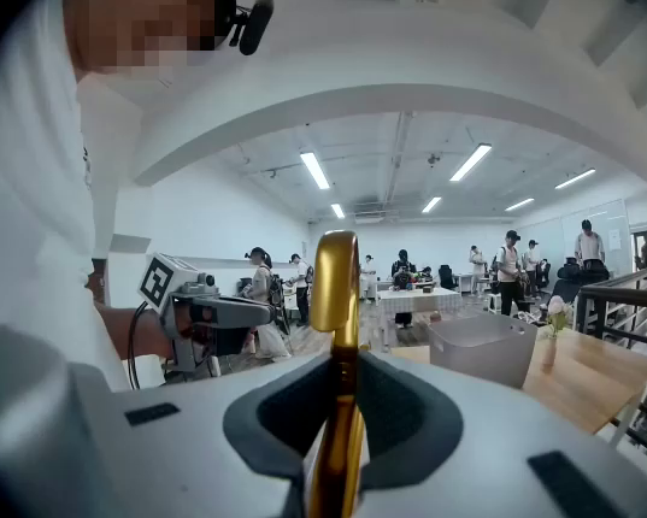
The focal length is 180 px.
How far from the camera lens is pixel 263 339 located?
2.306 metres

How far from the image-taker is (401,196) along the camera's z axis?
515.3 cm

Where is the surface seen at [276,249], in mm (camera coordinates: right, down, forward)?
(-1108, -213, 4274)

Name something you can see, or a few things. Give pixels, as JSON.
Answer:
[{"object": "gold clothes hanger", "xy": [336, 301]}]

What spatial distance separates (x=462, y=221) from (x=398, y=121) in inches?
186.14

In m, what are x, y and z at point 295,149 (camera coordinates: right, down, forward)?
(-0.487, -1.786, 2.762)

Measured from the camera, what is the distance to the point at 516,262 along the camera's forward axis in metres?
1.991

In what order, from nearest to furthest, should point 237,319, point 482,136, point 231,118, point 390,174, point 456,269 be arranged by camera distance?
point 237,319, point 231,118, point 482,136, point 390,174, point 456,269

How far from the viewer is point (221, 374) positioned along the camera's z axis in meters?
1.875

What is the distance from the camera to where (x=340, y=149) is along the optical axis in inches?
115.46

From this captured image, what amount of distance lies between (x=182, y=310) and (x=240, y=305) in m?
0.095

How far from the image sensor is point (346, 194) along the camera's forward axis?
471.4cm

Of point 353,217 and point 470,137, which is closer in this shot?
point 470,137

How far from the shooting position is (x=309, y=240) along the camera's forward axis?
6178 millimetres

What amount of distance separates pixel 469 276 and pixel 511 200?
3238 millimetres

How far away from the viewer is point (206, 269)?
8.070ft

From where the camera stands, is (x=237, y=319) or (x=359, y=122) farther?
(x=359, y=122)

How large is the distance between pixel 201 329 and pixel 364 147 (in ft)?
11.326
